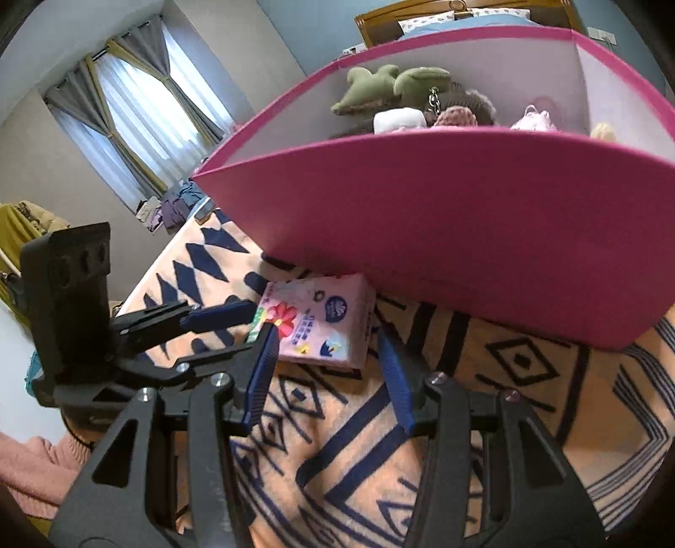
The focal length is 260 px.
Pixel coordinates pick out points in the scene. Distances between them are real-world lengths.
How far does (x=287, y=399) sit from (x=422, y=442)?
85 millimetres

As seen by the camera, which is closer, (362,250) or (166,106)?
(362,250)

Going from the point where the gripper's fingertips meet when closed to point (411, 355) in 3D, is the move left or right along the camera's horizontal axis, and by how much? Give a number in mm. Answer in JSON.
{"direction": "right", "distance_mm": 31}

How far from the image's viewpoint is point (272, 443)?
5.04 inches

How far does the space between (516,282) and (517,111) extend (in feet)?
0.777

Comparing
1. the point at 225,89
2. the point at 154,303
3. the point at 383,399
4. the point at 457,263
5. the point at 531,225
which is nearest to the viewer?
the point at 531,225

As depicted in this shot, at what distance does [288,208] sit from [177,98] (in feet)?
8.878

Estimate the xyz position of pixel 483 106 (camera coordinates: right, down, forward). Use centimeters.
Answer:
(13.4, -13.5, 16.0)

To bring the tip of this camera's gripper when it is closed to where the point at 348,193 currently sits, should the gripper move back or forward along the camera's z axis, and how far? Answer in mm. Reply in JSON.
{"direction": "back", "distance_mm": 35}

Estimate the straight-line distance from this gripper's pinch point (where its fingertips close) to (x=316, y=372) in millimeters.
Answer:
36

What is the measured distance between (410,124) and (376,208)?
0.129 m

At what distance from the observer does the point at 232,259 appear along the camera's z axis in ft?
0.896

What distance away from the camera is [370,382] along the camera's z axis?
0.429 feet

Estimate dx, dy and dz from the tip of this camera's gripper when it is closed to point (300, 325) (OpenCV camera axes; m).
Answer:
(-0.016, -0.002, 0.014)

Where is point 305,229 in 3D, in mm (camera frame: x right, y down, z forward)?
(-12, -20, 143)

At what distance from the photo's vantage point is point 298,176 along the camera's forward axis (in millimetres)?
102

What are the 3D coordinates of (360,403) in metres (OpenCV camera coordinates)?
(0.018, 0.075, 0.125)

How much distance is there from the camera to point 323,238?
0.141 metres

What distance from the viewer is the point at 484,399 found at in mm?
62

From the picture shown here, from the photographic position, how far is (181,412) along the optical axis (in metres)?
0.061

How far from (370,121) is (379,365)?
0.190 m

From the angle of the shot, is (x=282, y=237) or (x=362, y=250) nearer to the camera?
(x=362, y=250)

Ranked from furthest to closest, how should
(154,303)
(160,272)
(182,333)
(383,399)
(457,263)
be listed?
1. (160,272)
2. (154,303)
3. (182,333)
4. (383,399)
5. (457,263)

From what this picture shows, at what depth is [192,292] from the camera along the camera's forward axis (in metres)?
0.280

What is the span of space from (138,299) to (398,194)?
1.540 feet

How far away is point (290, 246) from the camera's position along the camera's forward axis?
18.2 centimetres

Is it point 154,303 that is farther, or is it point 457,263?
point 154,303
